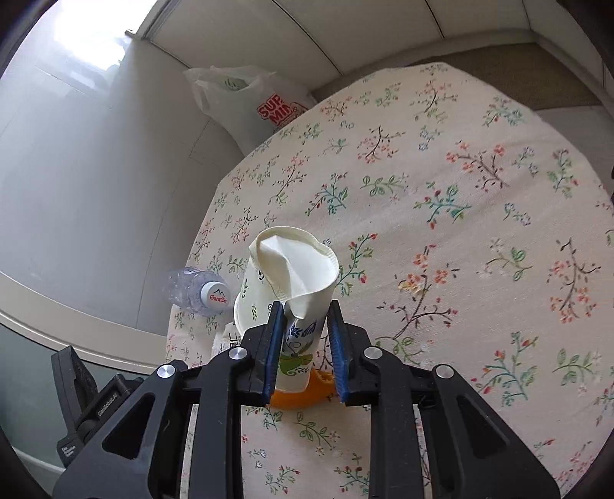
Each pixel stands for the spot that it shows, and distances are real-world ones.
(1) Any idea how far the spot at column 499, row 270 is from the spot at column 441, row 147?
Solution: 4.6 inches
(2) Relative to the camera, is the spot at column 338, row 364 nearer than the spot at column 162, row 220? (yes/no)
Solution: yes
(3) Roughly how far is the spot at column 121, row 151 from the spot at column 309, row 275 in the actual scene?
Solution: 24.8 inches
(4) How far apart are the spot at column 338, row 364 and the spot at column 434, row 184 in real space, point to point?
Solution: 6.1 inches
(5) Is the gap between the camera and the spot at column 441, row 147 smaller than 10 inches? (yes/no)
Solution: yes
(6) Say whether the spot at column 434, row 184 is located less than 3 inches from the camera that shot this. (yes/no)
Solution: no
